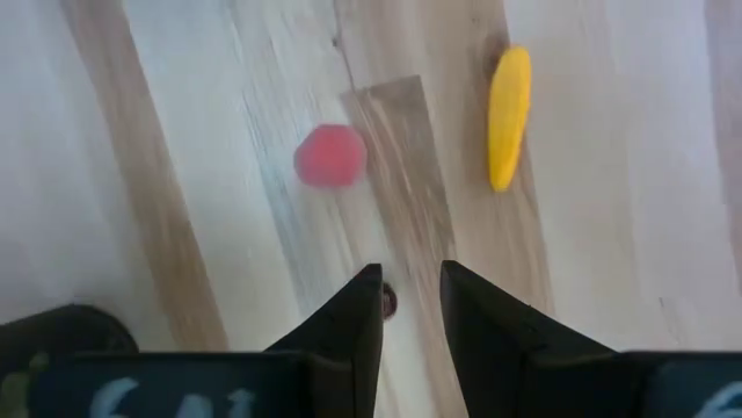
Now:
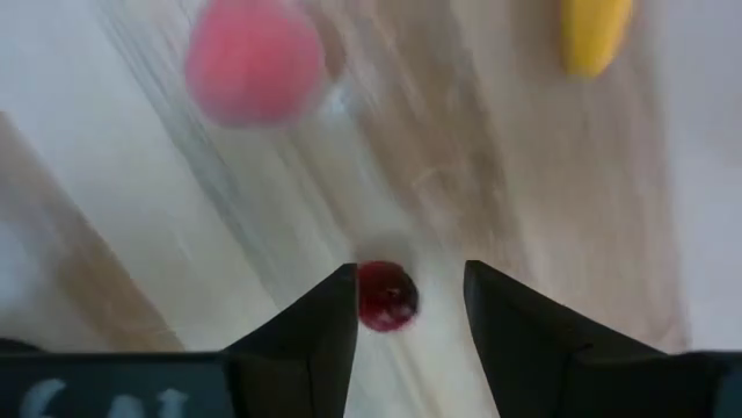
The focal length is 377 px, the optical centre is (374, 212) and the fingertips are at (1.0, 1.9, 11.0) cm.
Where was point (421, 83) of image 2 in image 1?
[413, 178]
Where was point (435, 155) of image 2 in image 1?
[416, 220]
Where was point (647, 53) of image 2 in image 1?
[531, 185]
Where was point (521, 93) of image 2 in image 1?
[465, 194]
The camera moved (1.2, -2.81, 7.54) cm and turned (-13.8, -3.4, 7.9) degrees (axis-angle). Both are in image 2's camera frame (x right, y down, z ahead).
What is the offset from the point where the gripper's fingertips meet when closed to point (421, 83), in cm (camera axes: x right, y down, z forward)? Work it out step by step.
Match in image 1: (413, 178)
Lens distortion: small
Without the rotation = (413, 178) rotated by (13.8, 3.4, -7.9) degrees = (427, 75)
Disparity in y = 75 - 83 = -8 px, too small to triangulate
Estimated depth: about 10.1 cm
Right of the camera = (x - centre x) * depth / focal length = (421 - 374) * 10.1 / 377 = 1.3 cm
Down from the camera = (y - centre y) * depth / focal length = (83 - 212) * 10.1 / 377 = -3.5 cm
Offset = (right, down, depth) - fingertips = (1.3, -3.5, 10.1) - (1.0, 1.9, 11.0) = (0.3, -5.4, -0.9) cm
Between the fingers? no
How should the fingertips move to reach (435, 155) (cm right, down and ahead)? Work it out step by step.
Match in image 1: (416, 220)
Lens distortion: small
Without the rotation = (416, 220) rotated by (13.8, 3.4, -7.9) degrees = (435, 120)
Disparity in y = 120 - 155 = -35 px
Pixels from centre = 120 - 212 = -92 px
Depth = (focal length * move down - pixels from centre * move ahead) / disparity = (377 * (-2.81) - (-92) * 7.54) / (-35) = (-1059.37 - (-693.68)) / (-35) = -365.69 / (-35) = 10.4 cm
Right of the camera = (x - centre x) * depth / focal length = (435 - 374) * 10.4 / 377 = 1.7 cm
Down from the camera = (y - centre y) * depth / focal length = (155 - 212) * 10.4 / 377 = -1.6 cm
Offset = (right, down, depth) - fingertips = (1.7, -1.6, 10.4) - (1.0, 1.9, 11.0) = (0.7, -3.5, -0.6) cm
Between the fingers? no
